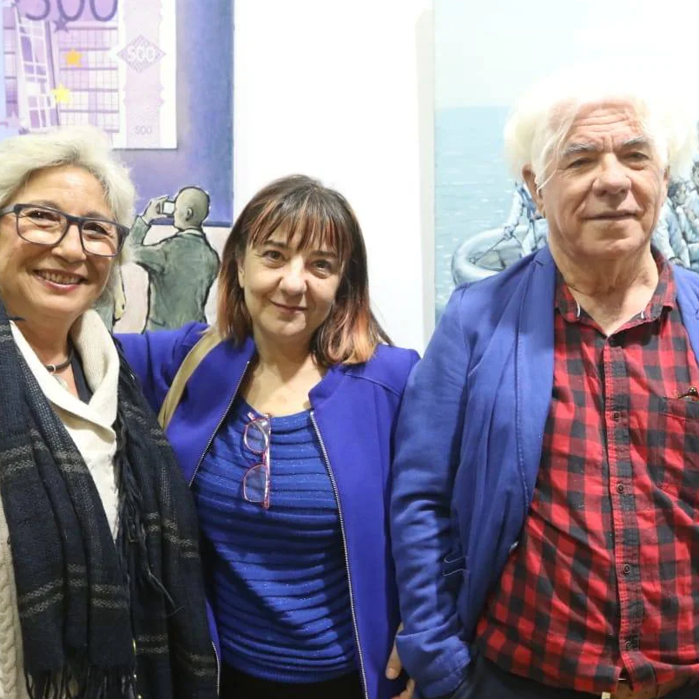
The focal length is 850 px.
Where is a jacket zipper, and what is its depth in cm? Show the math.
Position in the image: (192, 483)
Opposite edges: (216, 694), (249, 361)
Apparent size = sqrt((249 - 216)^2 + (694 - 361)^2) = 335 px
True size: about 39.8 cm
Distance = focal length * true size / apparent size = 850 * 39.8 / 335 = 101.0 cm
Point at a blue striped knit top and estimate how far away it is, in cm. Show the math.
Position in the image: (275, 556)
Opposite edges: (240, 397), (299, 682)
Apparent size = sqrt((299 - 240)^2 + (682 - 397)^2) = 291 px
True size: about 34.8 cm
Distance = focal length * true size / apparent size = 850 * 34.8 / 291 = 101.6 cm
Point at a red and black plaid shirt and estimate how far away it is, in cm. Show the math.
Position in the image: (618, 515)
Opposite edges: (597, 693), (657, 258)
Apparent size = sqrt((657 - 597)^2 + (693 - 258)^2) = 439 px
True size: about 46.2 cm
Distance = focal length * true size / apparent size = 850 * 46.2 / 439 = 89.5 cm
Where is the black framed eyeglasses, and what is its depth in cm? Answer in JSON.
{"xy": [62, 224], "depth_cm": 90.8}
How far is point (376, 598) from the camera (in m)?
1.005
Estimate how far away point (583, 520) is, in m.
0.884
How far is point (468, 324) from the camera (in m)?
0.993
